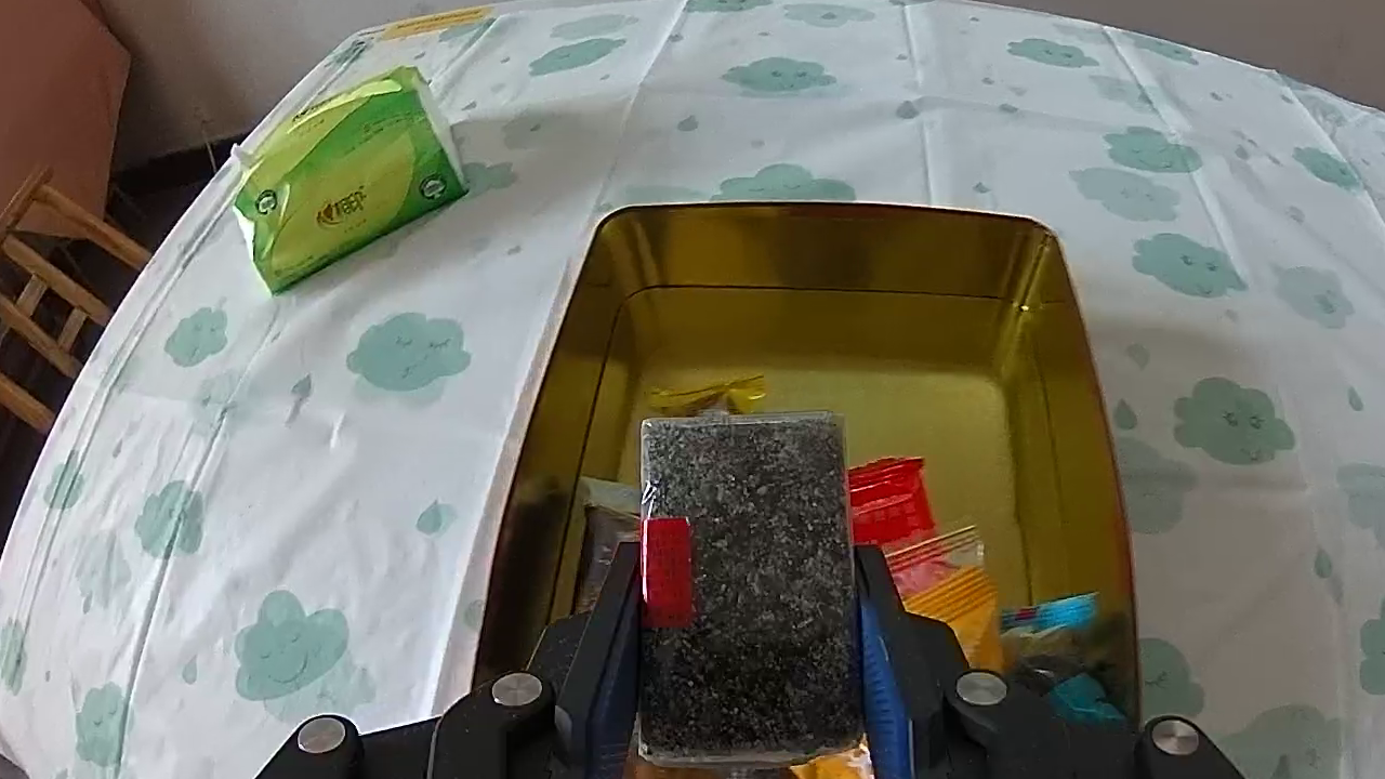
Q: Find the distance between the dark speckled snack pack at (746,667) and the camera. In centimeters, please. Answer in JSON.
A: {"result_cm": 9.3}
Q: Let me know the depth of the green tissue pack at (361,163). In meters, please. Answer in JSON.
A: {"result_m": 0.297}
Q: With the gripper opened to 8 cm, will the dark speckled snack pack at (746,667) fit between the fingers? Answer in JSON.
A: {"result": true}
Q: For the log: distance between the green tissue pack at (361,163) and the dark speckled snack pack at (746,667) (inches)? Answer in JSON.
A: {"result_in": 13.1}
